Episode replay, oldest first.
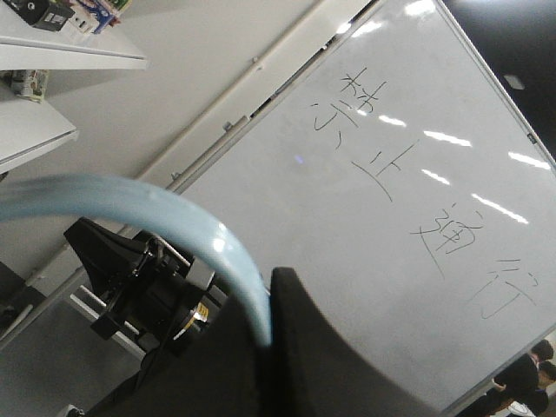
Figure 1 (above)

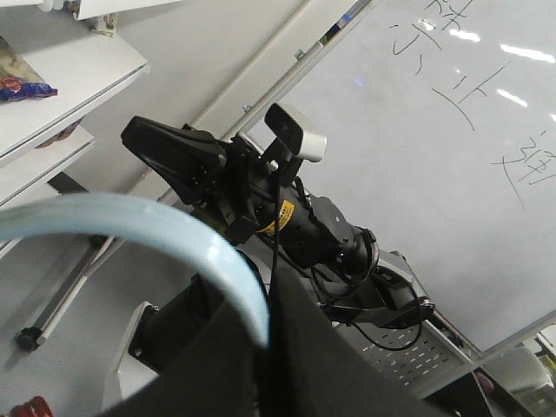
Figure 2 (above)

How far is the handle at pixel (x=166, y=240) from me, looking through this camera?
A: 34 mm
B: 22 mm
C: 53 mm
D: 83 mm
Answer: D
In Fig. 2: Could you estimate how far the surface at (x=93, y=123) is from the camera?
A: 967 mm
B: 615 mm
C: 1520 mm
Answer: C
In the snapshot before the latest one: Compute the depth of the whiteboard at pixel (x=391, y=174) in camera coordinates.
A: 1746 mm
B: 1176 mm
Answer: B
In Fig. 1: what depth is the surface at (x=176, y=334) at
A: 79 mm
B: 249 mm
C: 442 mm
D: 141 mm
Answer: C
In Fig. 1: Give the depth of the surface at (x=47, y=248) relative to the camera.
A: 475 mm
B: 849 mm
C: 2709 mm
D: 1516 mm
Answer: D
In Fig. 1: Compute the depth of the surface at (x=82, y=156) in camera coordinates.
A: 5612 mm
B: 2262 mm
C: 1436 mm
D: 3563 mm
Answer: C
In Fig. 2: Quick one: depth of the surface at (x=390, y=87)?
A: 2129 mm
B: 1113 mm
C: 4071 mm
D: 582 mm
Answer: B
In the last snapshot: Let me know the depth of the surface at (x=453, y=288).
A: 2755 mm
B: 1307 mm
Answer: B
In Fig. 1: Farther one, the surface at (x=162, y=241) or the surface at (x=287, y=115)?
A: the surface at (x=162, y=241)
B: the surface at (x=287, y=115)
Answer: B
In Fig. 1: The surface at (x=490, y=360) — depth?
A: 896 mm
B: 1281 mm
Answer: B
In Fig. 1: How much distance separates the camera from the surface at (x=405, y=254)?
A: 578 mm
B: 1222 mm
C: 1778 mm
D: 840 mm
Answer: B
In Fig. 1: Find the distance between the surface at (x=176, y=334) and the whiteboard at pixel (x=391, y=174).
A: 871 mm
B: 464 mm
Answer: A
